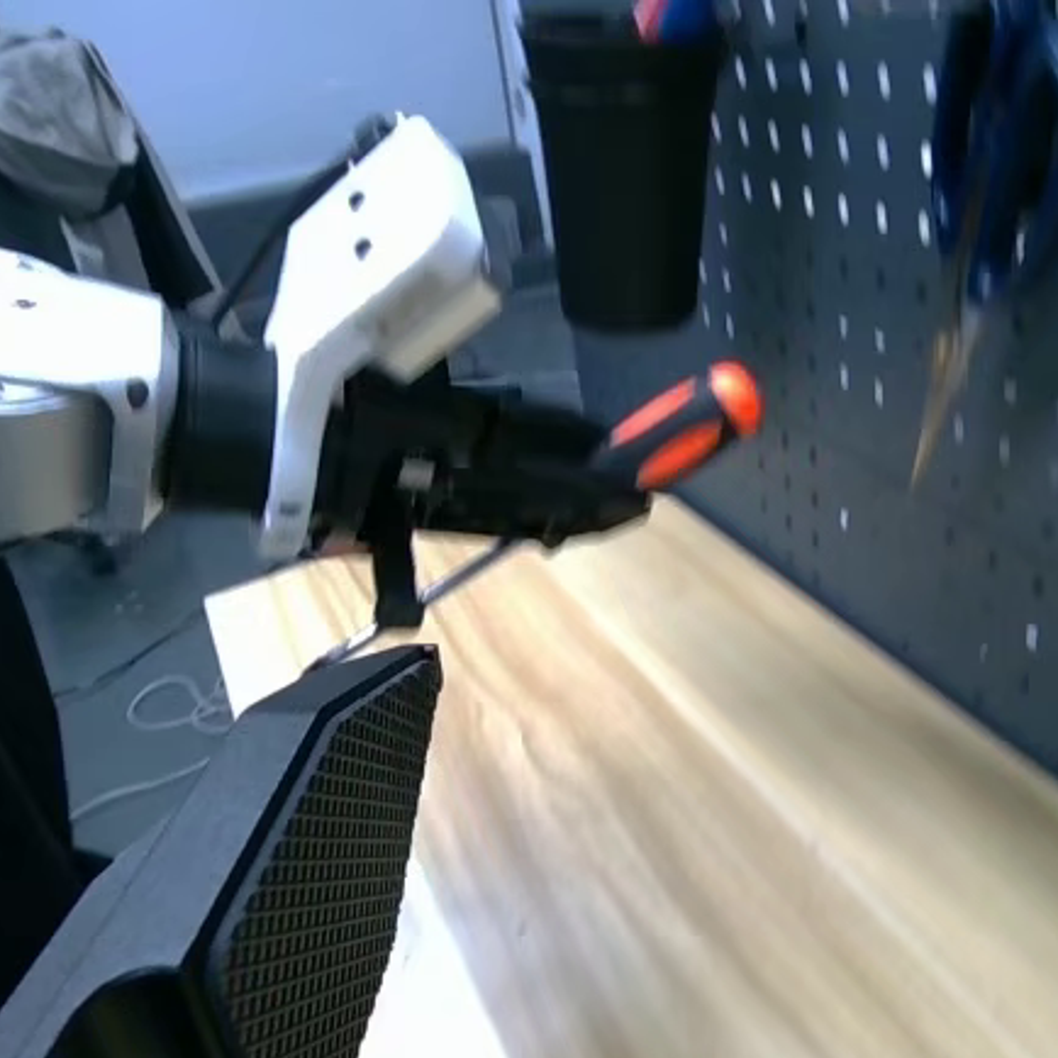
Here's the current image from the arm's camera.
<question>Suppose a sheet of paper hides the photo's left half. Would most of the orange-and-black screwdriver handle at 708,413 be hidden?</question>
<answer>no</answer>
<question>If you convert top-origin pixel y to y-up coordinates using y' = height - y, which has the larger y', the orange-and-black screwdriver handle at 708,413 or the blue-handled scissors at 1022,123?</question>
<answer>the blue-handled scissors</answer>
<question>After turning the image 90 degrees counterclockwise, is the blue-handled scissors at 1022,123 above or below the orange-and-black screwdriver handle at 708,413?</question>
<answer>above</answer>
